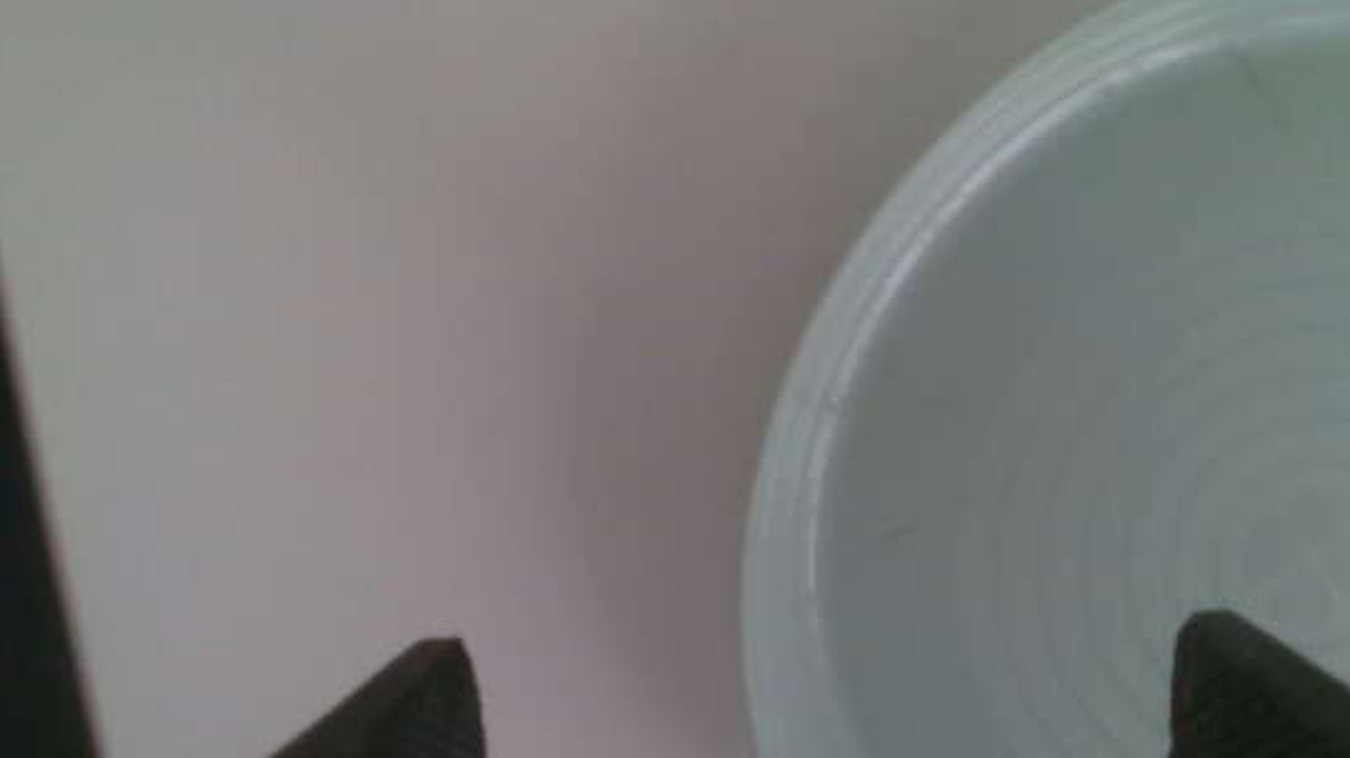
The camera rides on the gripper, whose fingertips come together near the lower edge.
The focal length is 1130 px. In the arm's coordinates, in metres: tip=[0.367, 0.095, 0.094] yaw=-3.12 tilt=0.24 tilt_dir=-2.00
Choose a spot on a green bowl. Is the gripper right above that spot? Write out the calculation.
Green bowl: at (1173, 454)
Where the gripper would land: (786, 575)
Offset right in the picture ≈ 0.064 m
Offset up in the picture ≈ 0.015 m
Picture right, in the arm's axes = (cos(yaw), sin(yaw)) = (cos(-3.12), sin(-3.12)) = (-1.000, -0.022)
Picture up, in the arm's axes = (-sin(yaw), cos(yaw)) = (0.022, -1.000)
Move = offset right · picture right + offset up · picture up = 0.064 · (-1.000, -0.022) + 0.015 · (0.022, -1.000) = (-0.064, -0.016) m
New position = tip + move = (0.367, 0.095) + (-0.064, -0.016) = (0.303, 0.079) m
Length of the move = √((-0.064)² + (-0.016)²) = 0.066 m
Lined up (within 0.02 m)? 0.066 ≥ 0.02, so no
